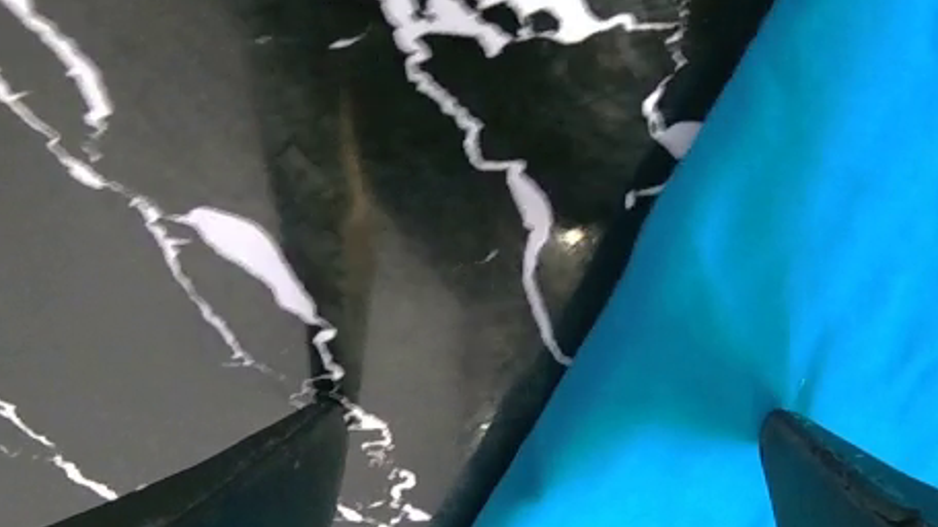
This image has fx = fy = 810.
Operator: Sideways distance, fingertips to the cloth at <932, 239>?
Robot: right 5.9 centimeters
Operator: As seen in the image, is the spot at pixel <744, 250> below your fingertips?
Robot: no
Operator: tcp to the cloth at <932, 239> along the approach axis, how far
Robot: about 0.8 centimeters
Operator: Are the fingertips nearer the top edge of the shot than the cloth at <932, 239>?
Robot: no
